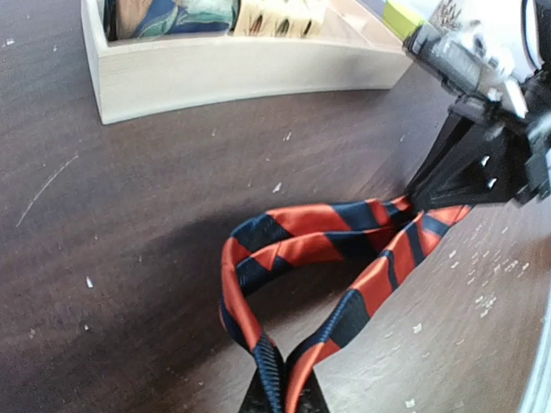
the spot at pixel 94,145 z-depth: 0.16 metres
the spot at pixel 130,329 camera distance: 0.12 metres
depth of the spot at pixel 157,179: 0.16 metres
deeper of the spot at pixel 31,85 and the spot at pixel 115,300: the spot at pixel 31,85
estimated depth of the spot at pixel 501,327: 0.21 metres
